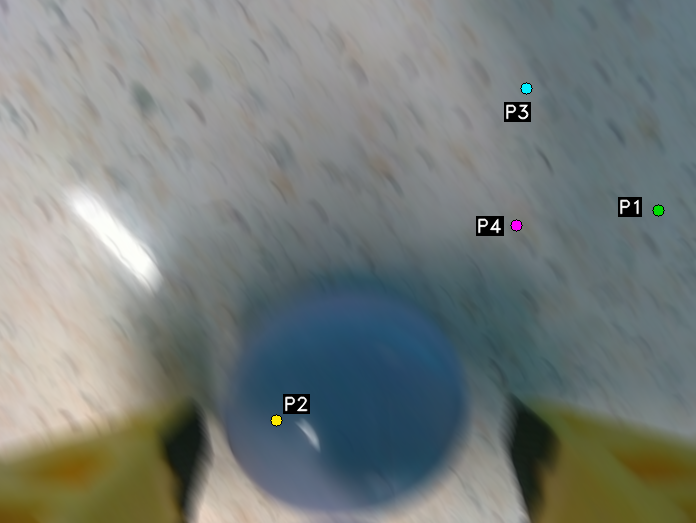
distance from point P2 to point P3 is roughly 0.08 m
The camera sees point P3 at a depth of 0.08 m.
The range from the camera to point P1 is 0.09 m.
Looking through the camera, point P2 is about 0.08 m away.
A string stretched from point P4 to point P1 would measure 0.03 m.
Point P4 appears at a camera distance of 0.09 m.
